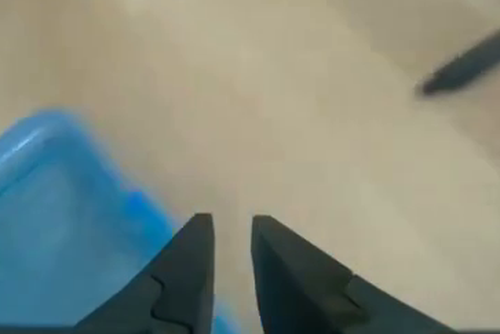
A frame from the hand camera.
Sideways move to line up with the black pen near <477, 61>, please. Best guess: 0.130 metres to the right.
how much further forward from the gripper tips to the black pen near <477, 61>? The black pen near <477, 61>: 0.128 metres.
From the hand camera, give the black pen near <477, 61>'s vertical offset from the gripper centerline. Estimate: 0.028 metres up.
